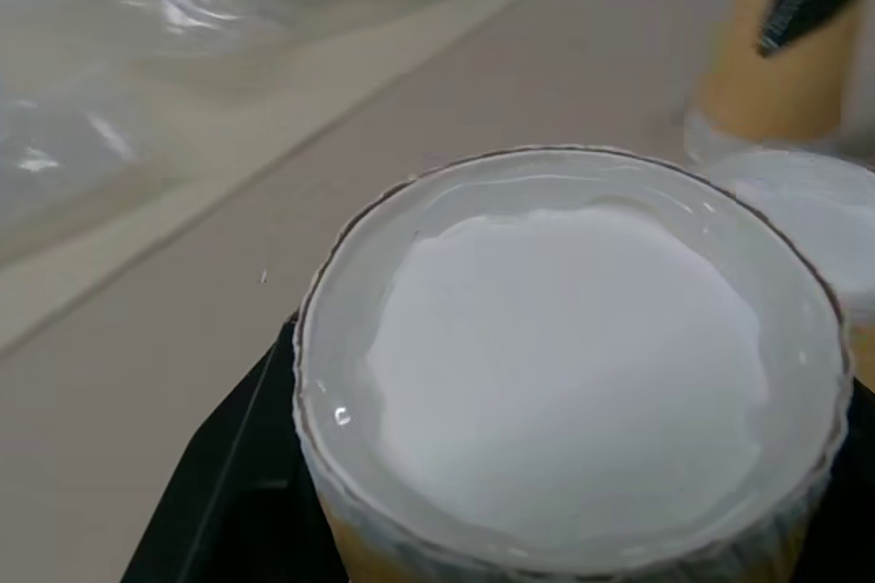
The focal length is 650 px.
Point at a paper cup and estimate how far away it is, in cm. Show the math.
Position in the image: (570, 399)
Edge pixels: (296, 394), (848, 398)
Size in pixels = sqrt((848 - 296)^2 + (398 - 394)^2) = 552 px
True size: about 5.2 cm
Depth = focal length * true size / size in pixels = 650 * 5.2 / 552 = 6.1 cm
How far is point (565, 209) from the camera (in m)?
0.076
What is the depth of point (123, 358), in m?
0.211
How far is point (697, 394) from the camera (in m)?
0.062
